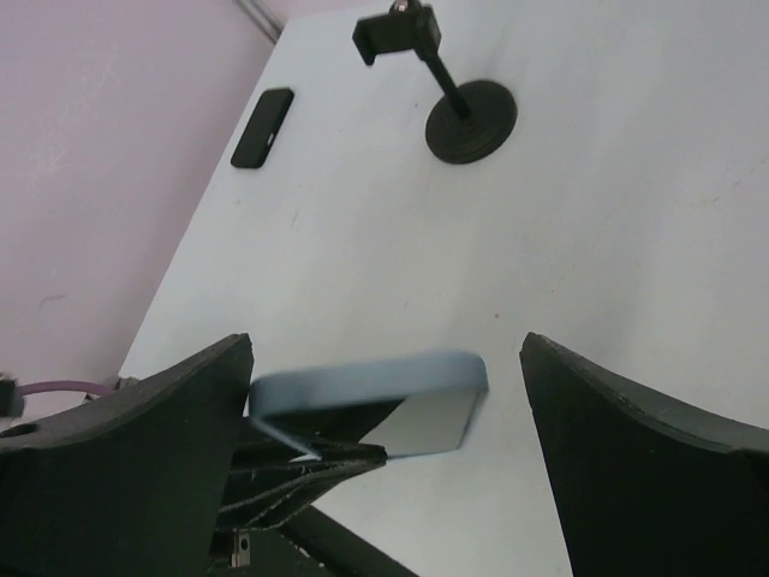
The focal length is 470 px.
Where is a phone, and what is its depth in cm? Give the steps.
Location: (273, 105)
Endpoints: (244, 167), (280, 88)
Span in the image = √((280 − 244)² + (167 − 88)²) = 87 px
Actual span ≈ 14.9 cm
Distance from the camera = focal length × actual span ÷ span in the image = 470 × 14.9 ÷ 87 = 80.5 cm
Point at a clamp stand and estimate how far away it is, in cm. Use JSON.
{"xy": [471, 120], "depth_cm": 54.2}
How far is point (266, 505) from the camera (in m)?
0.243
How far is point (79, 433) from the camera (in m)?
0.073
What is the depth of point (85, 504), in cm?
7.0
